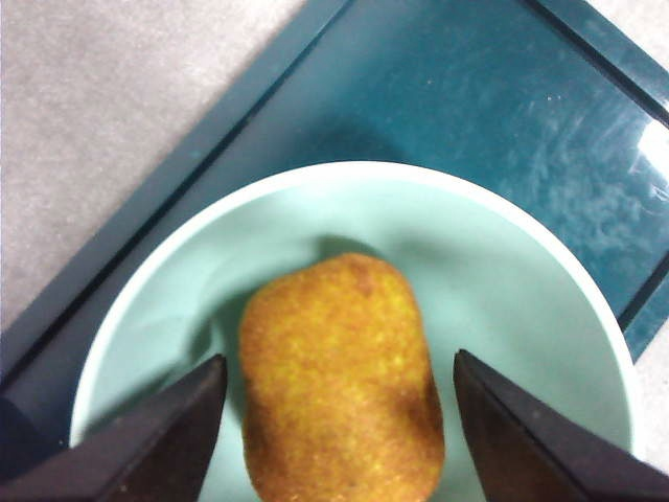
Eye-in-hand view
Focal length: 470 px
Query: How far away from the viewer does the brown kiwifruit at (x=340, y=378) sit? No need to be exact.
Result: approximately 11 centimeters
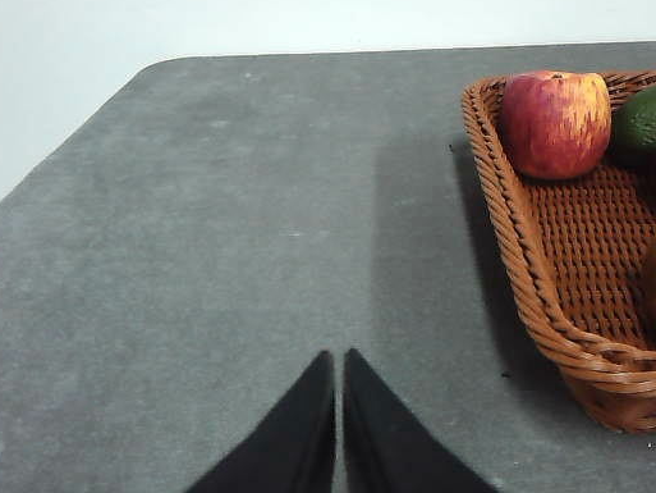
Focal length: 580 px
Query: How far away from the viewer does the basket at (x=535, y=291) sit? No need to be exact.
Result: approximately 22 centimeters
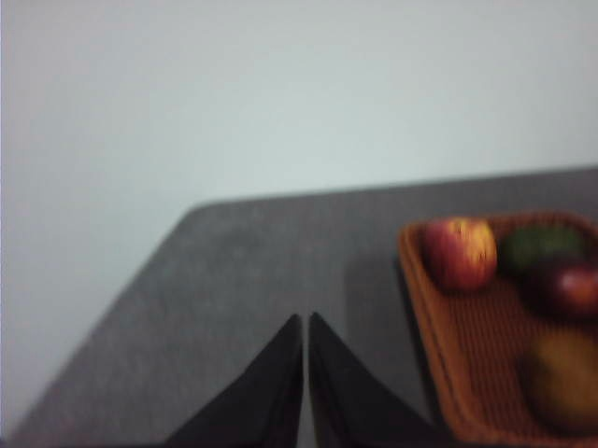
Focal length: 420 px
Query: How far away from the viewer does the basket at (x=449, y=372) sit? No need to be exact.
Result: approximately 28 centimeters
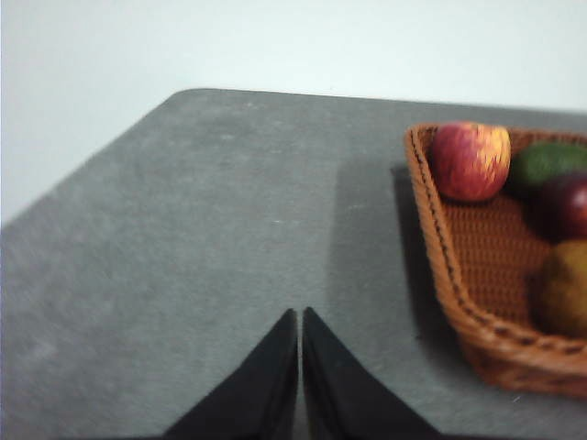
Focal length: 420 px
Query: How far away from the viewer does the green fruit at (x=546, y=164) sit? No need to be exact.
Result: approximately 37 centimeters
